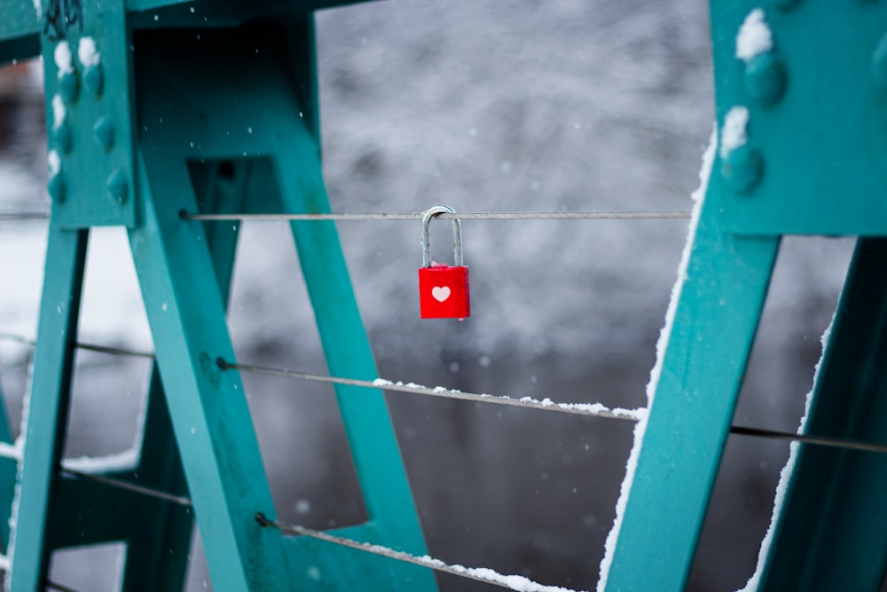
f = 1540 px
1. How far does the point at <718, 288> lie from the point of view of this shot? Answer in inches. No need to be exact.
About 38 in.
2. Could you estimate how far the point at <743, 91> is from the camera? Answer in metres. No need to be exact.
Its depth is about 0.92 m.
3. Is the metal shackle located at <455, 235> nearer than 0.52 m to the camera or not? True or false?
false
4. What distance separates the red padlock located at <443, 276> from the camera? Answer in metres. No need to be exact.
Looks like 1.15 m.
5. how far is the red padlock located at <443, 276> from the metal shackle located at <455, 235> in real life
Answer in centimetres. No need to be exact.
4 cm
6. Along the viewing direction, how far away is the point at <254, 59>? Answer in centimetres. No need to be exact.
142 cm from the camera.
